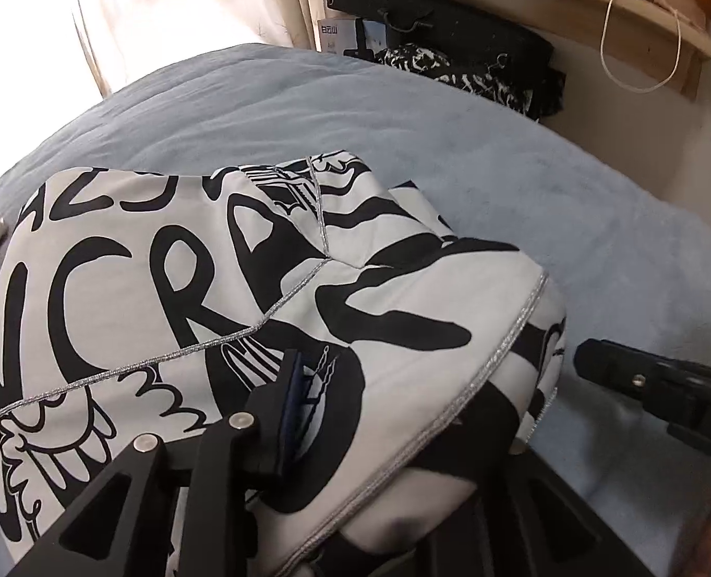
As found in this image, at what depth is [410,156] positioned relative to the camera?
14.53 inches

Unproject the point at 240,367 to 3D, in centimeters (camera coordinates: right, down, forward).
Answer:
(-6.1, 4.3, 16.1)

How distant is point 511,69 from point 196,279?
3.540 feet

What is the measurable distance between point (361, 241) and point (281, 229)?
5.8 cm

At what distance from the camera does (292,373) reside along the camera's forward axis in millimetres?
108

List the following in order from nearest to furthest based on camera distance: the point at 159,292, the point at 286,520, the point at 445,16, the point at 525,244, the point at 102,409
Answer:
the point at 286,520
the point at 102,409
the point at 159,292
the point at 525,244
the point at 445,16

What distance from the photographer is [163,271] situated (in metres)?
0.185

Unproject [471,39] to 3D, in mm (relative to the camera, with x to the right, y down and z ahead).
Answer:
(387, -780, 749)

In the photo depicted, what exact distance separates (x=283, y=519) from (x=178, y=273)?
172 millimetres

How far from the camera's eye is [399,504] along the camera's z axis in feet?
0.212

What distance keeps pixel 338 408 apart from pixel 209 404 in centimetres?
9.1

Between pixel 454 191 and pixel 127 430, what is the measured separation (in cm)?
35.2

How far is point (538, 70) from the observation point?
2.552ft

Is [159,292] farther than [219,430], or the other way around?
[159,292]

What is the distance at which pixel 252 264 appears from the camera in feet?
0.657

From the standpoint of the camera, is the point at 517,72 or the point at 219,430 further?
the point at 517,72

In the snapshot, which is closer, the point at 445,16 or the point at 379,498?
the point at 379,498

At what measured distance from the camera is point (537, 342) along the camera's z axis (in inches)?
3.37

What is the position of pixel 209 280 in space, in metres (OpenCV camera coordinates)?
(-0.093, -0.005, 0.191)

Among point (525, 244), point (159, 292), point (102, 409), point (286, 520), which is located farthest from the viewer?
point (525, 244)

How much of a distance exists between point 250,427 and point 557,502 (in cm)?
7.9

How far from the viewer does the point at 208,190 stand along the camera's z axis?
24.2 centimetres

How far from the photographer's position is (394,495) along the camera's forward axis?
65 millimetres
